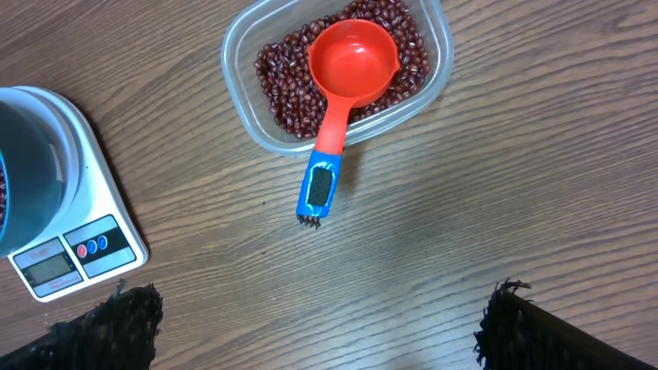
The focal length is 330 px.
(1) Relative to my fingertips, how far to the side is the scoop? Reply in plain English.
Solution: For the scoop: 2.0 centimetres to the right.
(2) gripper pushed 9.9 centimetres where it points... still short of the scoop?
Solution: Yes.
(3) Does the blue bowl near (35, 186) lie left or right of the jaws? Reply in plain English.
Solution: The blue bowl? left.
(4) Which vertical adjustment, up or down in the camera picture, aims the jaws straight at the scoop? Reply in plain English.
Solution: Camera frame says up.
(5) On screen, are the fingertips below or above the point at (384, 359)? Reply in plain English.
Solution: In the image, the fingertips are above the point at (384, 359).
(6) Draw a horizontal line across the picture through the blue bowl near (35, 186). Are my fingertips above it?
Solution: No.
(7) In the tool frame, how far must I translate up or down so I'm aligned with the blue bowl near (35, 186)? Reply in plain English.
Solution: Shift 4.7 centimetres down.
